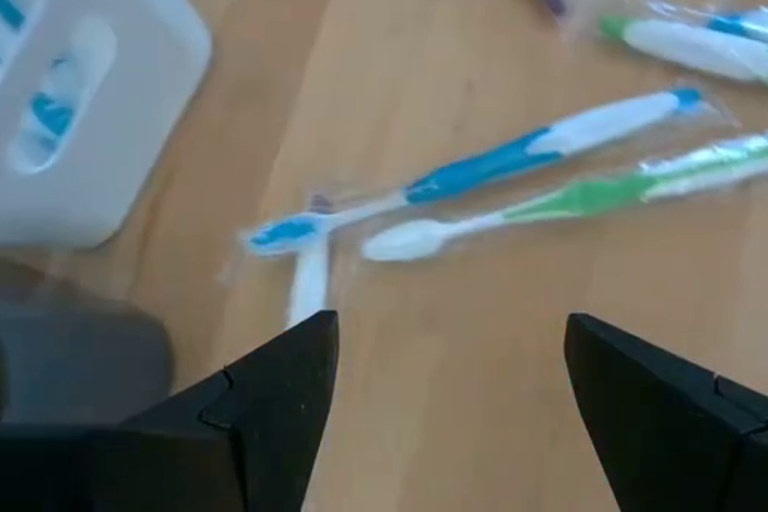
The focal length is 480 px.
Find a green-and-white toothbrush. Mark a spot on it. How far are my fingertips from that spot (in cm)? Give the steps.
Where the fingertips would meet: pixel (450, 333), depth ~ 11.0 cm
Green-and-white toothbrush: pixel (727, 55), depth ~ 17.8 cm
Forward = object depth - fingertip depth = 17.8 - 11.0 = 6.8 cm
Right of the fingertips ~ 11.0 cm
Down from the fingertips ~ -9.1 cm
Straight-line distance = sqrt(forward**2 + right**2 + down**2) = sqrt(6.8**2 + 11.0**2 + (-9.1)**2) = 15.8 cm
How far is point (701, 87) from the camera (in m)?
0.185
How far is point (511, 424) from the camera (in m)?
0.182
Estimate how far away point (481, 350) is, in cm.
18.7
